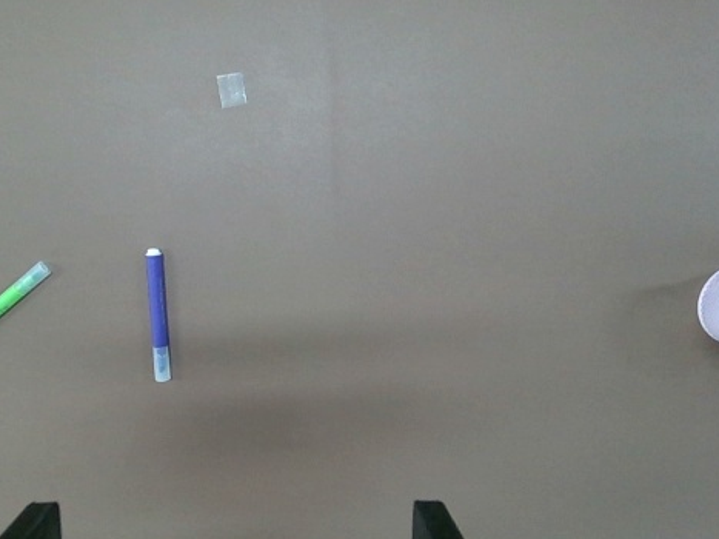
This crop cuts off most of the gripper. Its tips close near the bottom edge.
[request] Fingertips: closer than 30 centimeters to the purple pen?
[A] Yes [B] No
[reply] [B] No
